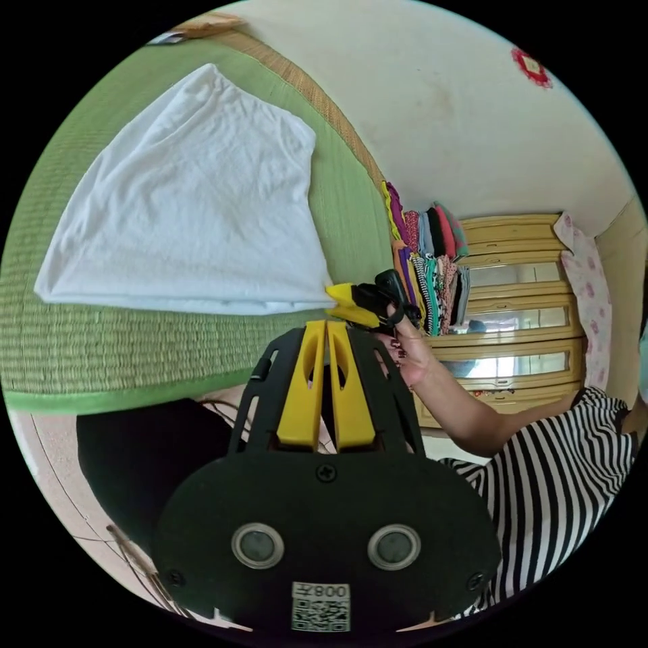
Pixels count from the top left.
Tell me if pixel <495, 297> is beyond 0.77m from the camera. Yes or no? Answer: Yes
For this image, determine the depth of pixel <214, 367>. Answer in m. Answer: 0.231m
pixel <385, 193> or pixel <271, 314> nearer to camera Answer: Pixel <271, 314>
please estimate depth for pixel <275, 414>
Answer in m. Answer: 0.068m
